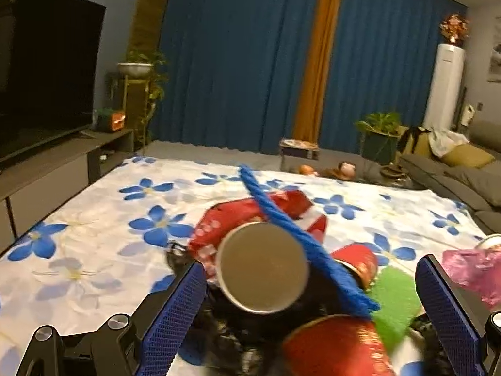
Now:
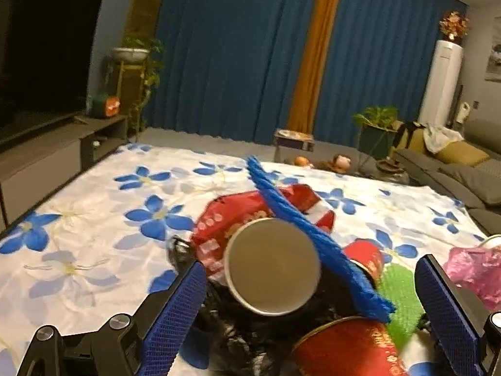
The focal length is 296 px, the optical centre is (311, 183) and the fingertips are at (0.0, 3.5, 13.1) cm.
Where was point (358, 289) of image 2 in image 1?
[343, 288]
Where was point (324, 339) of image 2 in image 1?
[310, 336]
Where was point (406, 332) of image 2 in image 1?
[396, 331]
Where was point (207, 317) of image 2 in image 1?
[201, 316]
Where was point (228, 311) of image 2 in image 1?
[221, 310]
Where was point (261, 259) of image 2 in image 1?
[252, 260]
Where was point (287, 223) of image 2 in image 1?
[276, 226]
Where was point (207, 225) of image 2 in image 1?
[205, 231]
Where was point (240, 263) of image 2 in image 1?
[231, 264]
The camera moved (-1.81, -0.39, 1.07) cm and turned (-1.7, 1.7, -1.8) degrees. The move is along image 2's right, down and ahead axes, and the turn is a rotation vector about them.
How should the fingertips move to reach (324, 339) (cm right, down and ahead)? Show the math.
In image 1: (310, 336)
Lens distortion: too large to triangulate
Depth ~ 17.8 cm
Right of the camera ~ 0.8 cm
Down from the camera ~ 10.4 cm
Offset = (right, down, depth) - fingertips = (0.8, 10.4, 17.8) - (0.0, 3.5, 13.1) = (0.8, 6.9, 4.7) cm
Between the fingers? no
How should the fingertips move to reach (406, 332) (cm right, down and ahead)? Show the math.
In image 1: (396, 331)
Lens distortion: too large to triangulate
Depth ~ 22.5 cm
Right of the camera ~ 8.3 cm
Down from the camera ~ 12.9 cm
Offset = (right, down, depth) - fingertips = (8.3, 12.9, 22.5) - (0.0, 3.5, 13.1) = (8.3, 9.4, 9.4) cm
Between the fingers? no
